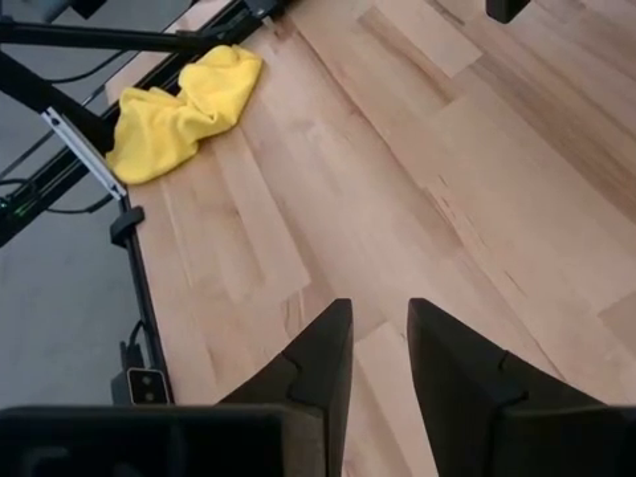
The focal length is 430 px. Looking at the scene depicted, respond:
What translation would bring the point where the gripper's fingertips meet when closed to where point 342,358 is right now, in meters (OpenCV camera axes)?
(-0.013, 0.003, -0.030)

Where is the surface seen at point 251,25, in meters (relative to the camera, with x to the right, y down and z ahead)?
(-0.097, -0.313, 0.639)

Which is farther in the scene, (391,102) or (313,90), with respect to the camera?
(313,90)

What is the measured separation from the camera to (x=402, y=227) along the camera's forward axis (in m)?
0.407

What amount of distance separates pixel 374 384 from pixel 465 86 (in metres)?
0.307

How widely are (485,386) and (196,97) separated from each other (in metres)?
0.605

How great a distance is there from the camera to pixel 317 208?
46.6 cm

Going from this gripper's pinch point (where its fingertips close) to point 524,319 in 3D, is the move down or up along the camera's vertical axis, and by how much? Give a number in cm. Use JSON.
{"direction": "down", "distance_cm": 4.4}

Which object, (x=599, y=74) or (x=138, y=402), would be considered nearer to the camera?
(x=599, y=74)

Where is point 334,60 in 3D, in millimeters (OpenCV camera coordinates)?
(22, -225, 542)

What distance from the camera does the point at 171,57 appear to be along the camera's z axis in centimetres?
68.7

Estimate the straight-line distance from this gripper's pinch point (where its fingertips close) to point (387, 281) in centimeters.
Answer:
28.9

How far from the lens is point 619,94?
13.85 inches

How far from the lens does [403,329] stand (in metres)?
0.369

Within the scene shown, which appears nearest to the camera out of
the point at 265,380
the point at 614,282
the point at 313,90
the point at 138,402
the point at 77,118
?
the point at 265,380

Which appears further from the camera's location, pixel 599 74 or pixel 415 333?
pixel 599 74

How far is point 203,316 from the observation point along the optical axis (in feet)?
1.597

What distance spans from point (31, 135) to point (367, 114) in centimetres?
328.4

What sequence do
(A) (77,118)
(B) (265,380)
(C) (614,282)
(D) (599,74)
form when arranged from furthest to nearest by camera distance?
(A) (77,118) → (D) (599,74) → (C) (614,282) → (B) (265,380)

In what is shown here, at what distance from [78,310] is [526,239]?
2.104m

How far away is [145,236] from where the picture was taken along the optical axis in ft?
1.933

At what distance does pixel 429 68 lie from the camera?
46.3cm

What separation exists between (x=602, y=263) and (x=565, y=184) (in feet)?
0.240

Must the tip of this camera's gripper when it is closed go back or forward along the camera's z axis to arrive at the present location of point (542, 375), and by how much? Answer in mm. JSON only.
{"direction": "back", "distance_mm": 43}

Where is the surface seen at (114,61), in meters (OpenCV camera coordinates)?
(-0.356, -0.311, 0.778)

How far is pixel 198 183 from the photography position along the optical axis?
0.578 m

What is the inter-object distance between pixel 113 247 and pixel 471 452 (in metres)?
0.640
